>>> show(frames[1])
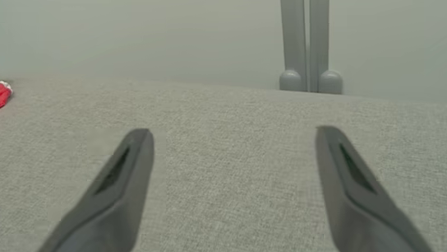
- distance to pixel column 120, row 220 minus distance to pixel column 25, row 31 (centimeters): -80
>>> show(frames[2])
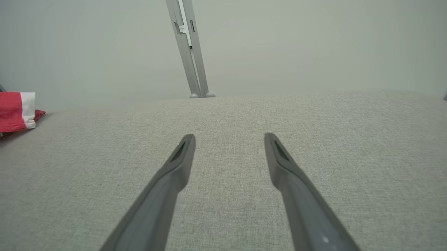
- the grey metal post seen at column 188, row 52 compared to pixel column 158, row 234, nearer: pixel column 158, row 234
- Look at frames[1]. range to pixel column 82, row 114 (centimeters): 40
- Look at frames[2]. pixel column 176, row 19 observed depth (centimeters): 57
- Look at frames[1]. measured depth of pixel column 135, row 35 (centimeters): 78
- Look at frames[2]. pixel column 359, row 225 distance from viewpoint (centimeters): 14
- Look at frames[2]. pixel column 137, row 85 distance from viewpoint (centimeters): 72
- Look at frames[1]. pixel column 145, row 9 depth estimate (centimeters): 74
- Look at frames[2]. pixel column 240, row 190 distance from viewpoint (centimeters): 18
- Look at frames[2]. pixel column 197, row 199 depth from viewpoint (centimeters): 17
